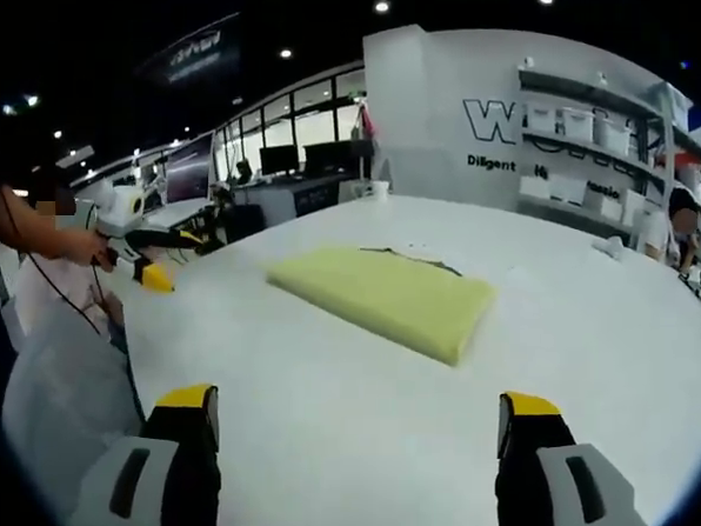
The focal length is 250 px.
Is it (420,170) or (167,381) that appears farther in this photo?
(420,170)

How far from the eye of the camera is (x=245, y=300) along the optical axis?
15.73 inches

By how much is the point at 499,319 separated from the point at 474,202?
8.051 ft

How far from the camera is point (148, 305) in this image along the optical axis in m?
0.400

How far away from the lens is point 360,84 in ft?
9.996

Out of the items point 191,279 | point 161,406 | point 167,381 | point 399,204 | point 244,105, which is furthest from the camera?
point 244,105

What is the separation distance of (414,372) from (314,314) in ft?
0.553

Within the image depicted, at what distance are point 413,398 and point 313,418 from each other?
99 millimetres

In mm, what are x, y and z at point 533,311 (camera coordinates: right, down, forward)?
(285, 70, 306)

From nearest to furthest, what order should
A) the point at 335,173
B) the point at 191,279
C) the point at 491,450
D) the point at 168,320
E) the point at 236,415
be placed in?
1. the point at 491,450
2. the point at 236,415
3. the point at 168,320
4. the point at 191,279
5. the point at 335,173

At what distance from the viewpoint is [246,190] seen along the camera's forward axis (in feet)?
8.492

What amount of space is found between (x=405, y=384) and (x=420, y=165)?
1.291m

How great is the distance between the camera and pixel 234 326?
334 millimetres

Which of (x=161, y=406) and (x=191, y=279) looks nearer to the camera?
(x=161, y=406)

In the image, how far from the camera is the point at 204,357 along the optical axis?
10.78 inches

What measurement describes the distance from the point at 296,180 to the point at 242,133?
400.5 cm

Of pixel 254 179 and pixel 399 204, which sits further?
pixel 254 179

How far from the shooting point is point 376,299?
35.6cm

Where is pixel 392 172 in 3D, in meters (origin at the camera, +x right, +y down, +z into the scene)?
(0.214, -0.471, 1.217)

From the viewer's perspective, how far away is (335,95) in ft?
11.000

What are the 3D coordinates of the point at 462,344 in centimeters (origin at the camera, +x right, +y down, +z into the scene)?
(13.0, 9.3, 25.6)

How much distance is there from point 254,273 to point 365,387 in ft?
1.166

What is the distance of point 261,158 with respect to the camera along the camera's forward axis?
264.0cm
